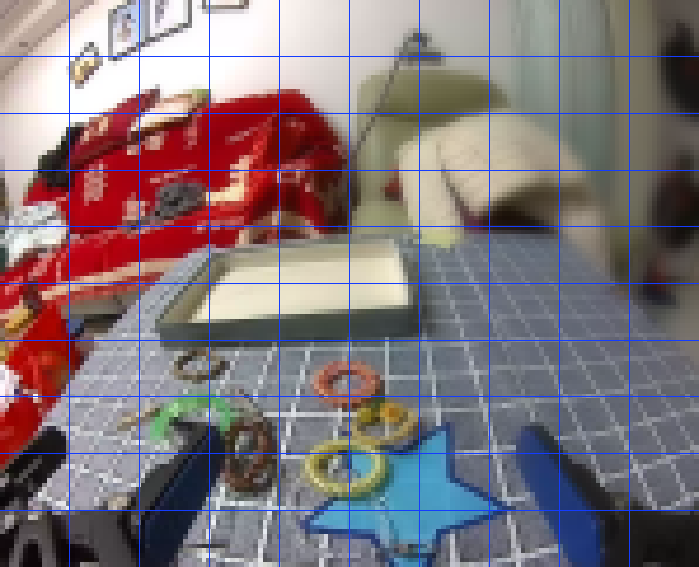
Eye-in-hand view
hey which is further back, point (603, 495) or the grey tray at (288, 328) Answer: The grey tray at (288, 328).
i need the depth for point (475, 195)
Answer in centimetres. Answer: 73.9 centimetres.
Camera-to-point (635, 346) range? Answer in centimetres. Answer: 28.7 centimetres.
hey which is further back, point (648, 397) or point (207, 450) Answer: Point (648, 397).
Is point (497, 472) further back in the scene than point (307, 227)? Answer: No.
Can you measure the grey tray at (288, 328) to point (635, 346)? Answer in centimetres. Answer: 39.2 centimetres.
